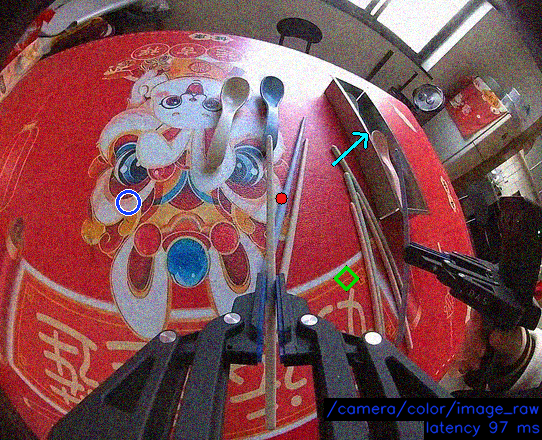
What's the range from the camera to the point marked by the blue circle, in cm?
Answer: 15.0 centimeters.
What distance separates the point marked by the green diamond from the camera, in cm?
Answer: The point marked by the green diamond sits about 20.0 centimeters away.
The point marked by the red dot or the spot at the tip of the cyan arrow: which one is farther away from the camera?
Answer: That's the spot at the tip of the cyan arrow.
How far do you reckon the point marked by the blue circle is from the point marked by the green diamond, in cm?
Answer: It's about 21.8 centimeters.
